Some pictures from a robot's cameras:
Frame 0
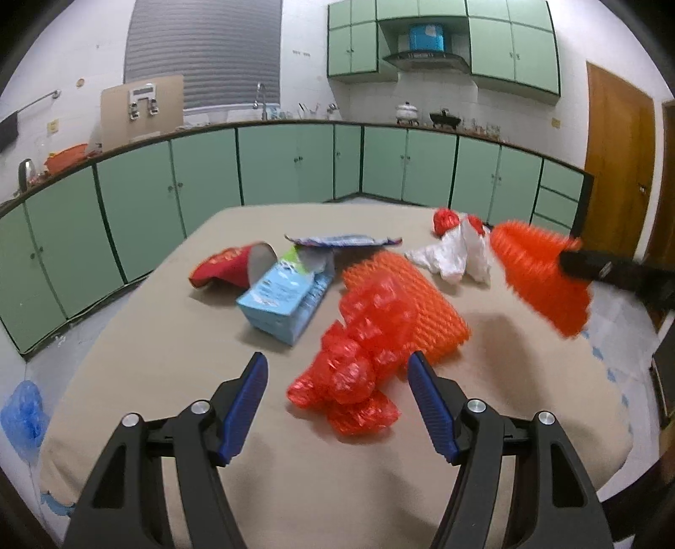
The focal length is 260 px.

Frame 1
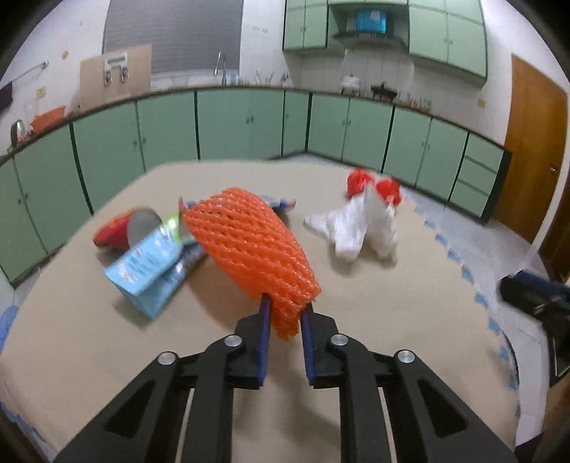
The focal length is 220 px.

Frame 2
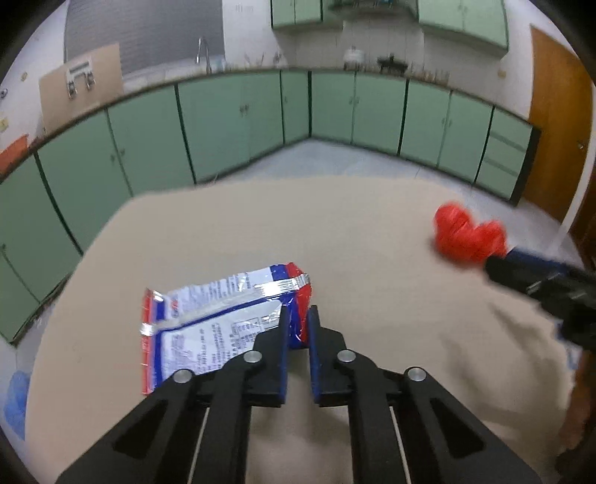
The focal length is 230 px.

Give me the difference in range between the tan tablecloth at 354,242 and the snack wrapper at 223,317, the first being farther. ~7.4 cm
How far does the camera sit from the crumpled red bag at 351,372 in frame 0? ~13.6 cm
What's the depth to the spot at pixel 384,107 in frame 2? ~151.3 cm
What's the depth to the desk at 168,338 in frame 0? ~20.0 cm
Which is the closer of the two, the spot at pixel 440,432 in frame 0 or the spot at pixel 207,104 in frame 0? The spot at pixel 440,432 in frame 0
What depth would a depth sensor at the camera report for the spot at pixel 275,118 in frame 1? ~179.5 cm
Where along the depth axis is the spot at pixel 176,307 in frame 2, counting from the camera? ~14.3 cm
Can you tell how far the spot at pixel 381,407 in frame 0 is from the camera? ~13.7 cm
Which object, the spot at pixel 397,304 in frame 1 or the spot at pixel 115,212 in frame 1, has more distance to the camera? The spot at pixel 115,212 in frame 1
